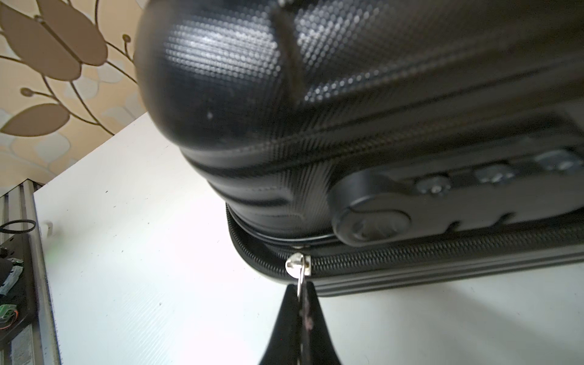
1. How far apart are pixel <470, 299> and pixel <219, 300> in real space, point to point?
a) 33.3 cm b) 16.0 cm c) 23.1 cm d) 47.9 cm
c)
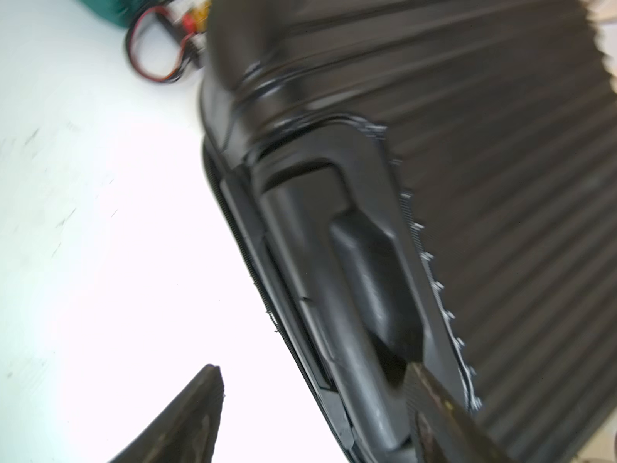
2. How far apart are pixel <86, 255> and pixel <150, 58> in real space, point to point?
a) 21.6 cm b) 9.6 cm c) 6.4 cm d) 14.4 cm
a)
